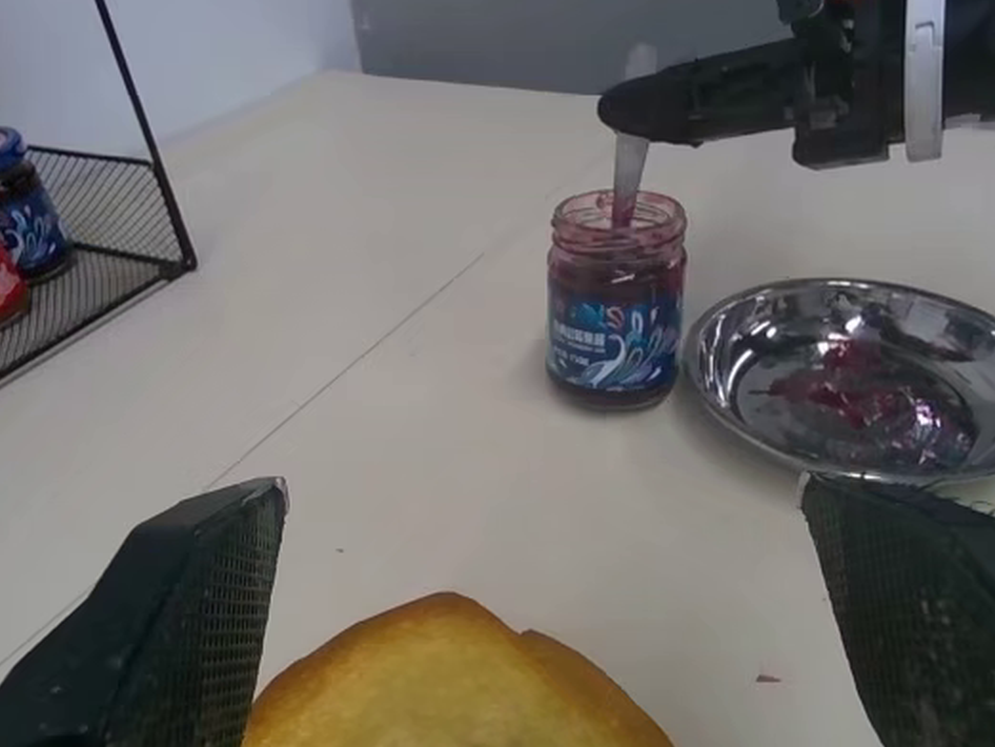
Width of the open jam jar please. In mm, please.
52

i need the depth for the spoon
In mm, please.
279

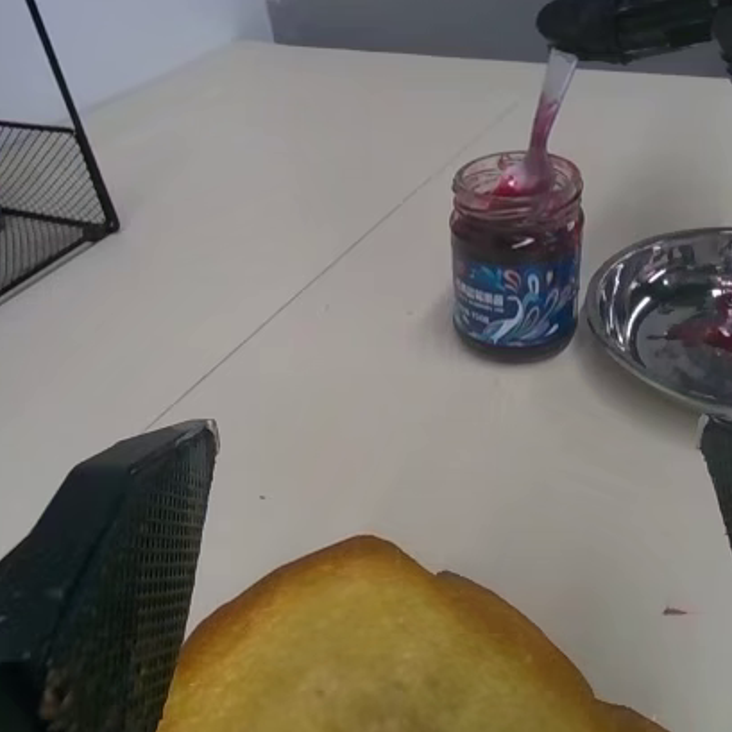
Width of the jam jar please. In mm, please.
51

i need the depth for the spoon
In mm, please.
286

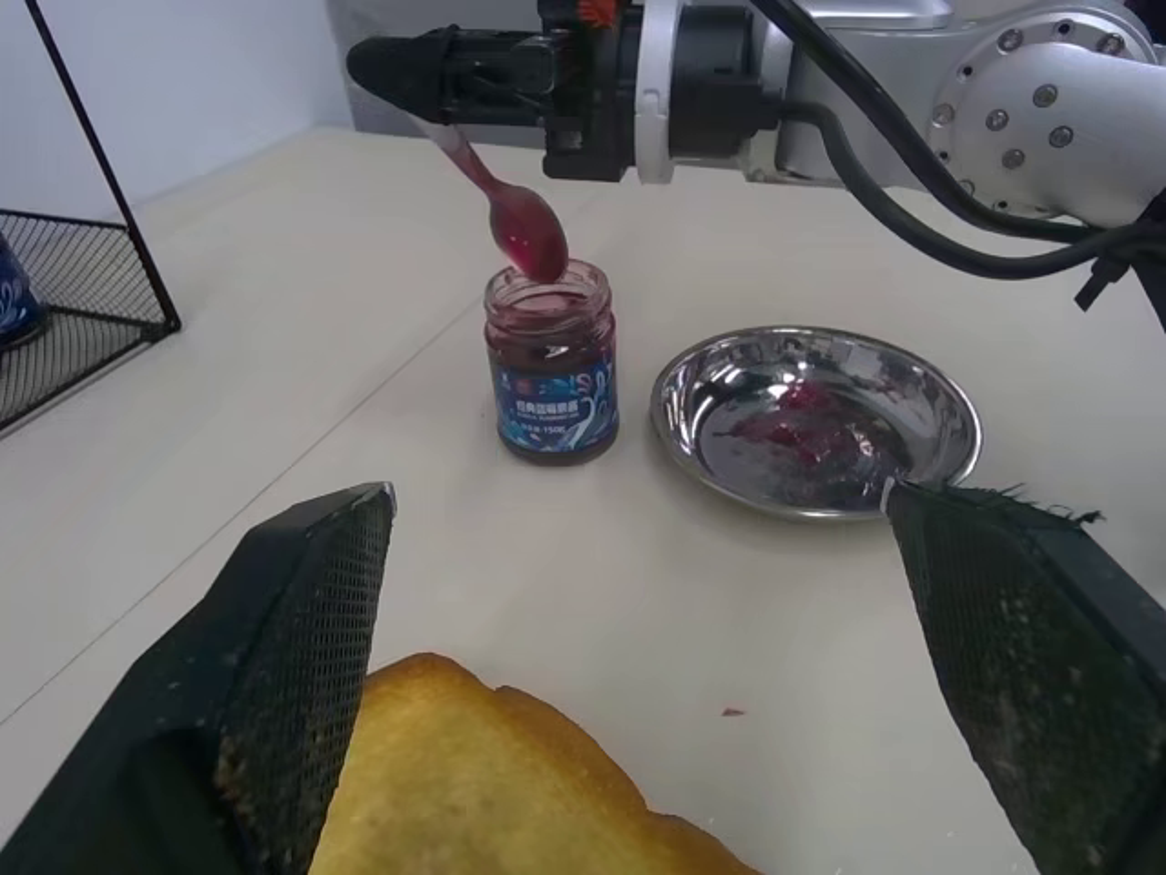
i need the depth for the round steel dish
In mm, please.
326

